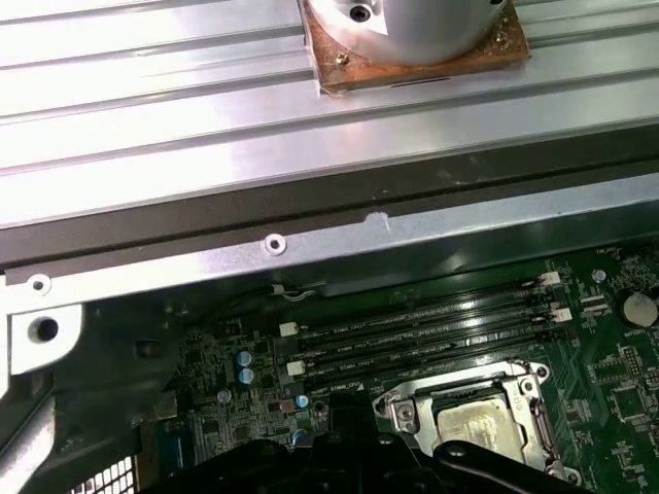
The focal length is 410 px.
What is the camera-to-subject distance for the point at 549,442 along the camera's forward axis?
21.4 cm

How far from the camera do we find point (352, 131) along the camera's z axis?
28.6 centimetres

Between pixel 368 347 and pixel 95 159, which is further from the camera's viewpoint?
pixel 95 159

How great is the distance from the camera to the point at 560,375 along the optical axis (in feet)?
0.752

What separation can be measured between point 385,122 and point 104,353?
0.235m

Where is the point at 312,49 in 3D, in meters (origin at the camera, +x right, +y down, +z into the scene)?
(-0.011, -0.143, 0.290)

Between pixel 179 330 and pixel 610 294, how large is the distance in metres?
0.243

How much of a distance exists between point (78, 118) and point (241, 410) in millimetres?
224

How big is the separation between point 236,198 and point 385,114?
227 millimetres

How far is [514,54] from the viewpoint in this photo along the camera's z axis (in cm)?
29.3

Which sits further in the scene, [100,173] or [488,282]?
[100,173]

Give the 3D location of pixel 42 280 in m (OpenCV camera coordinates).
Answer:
(-0.060, 0.006, 0.085)

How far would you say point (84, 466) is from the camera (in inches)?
5.64

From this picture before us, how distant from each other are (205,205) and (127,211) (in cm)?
1.7

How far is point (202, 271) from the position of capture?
8.7 centimetres

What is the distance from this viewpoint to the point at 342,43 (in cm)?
28.9

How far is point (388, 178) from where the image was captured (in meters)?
0.091

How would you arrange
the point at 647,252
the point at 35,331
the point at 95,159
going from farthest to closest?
the point at 95,159 → the point at 647,252 → the point at 35,331

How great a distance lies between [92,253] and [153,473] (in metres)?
0.152

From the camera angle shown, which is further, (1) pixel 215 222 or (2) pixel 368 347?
(2) pixel 368 347

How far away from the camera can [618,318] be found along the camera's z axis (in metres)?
0.238

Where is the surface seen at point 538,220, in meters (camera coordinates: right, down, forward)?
(0.048, -0.007, 0.093)

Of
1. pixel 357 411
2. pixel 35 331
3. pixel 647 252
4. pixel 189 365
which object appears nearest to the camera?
pixel 35 331
